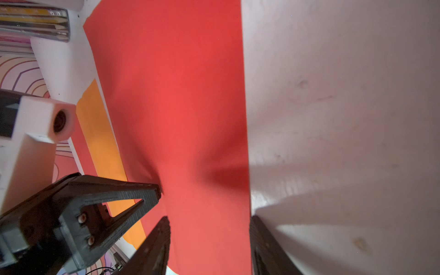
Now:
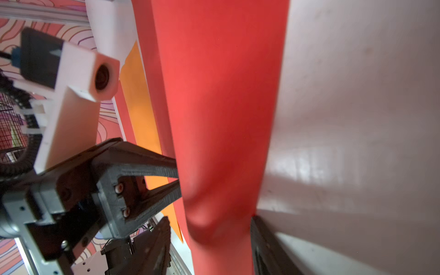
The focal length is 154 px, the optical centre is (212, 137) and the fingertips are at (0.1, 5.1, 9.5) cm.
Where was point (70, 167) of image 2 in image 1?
[30, 206]
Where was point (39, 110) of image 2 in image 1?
out of view
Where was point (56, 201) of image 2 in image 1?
[19, 239]
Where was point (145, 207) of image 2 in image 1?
[110, 232]
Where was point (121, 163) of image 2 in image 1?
[83, 194]
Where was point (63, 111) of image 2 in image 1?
[20, 156]
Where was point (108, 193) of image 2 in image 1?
[71, 225]
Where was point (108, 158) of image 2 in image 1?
[69, 192]
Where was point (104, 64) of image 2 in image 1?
[62, 110]
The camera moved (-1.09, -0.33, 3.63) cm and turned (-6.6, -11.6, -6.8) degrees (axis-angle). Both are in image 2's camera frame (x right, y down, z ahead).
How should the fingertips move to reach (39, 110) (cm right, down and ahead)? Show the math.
Same point in image 1: out of view, so can't triangulate
Depth by eye ≈ 11.1 cm
Right of the camera = (x − centre x) × depth / focal length = (39 − 212) × 11.1 / 154 = -12.5 cm
Down from the camera = (y − centre y) × depth / focal length = (110 − 137) × 11.1 / 154 = -1.9 cm
Offset = (right, down, depth) − fingertips = (-12.5, -1.9, 11.1) − (0.1, 5.1, 9.5) = (-12.6, -7.0, 1.6) cm
Between the fingers? no
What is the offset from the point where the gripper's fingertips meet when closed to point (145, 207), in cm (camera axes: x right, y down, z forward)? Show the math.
Same point in image 1: (110, 232)
Lens distortion: small, but non-square pixels can throw off triangulation
Depth by eye ≈ 13.7 cm
Right of the camera ≈ -5.9 cm
Down from the camera ≈ 5.9 cm
Offset = (right, down, depth) − fingertips = (-5.9, 5.9, 13.7) − (0.1, 5.1, 9.5) = (-6.0, 0.8, 4.2) cm
Between the fingers? no
